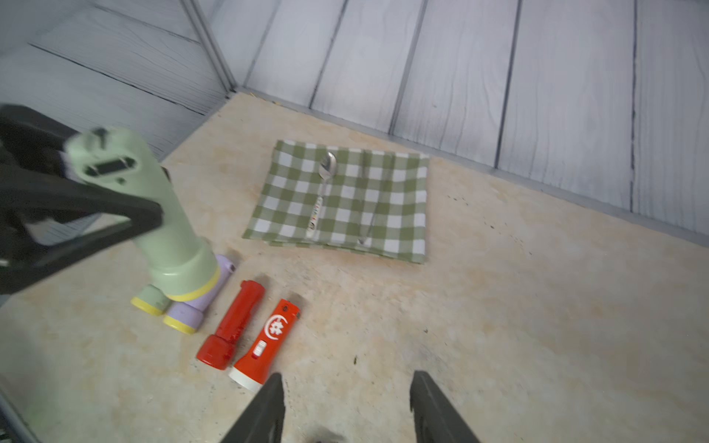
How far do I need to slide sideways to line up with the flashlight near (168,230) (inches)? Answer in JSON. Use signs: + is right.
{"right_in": -4.8}
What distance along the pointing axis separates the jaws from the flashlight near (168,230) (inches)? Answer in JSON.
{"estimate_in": 3.3}
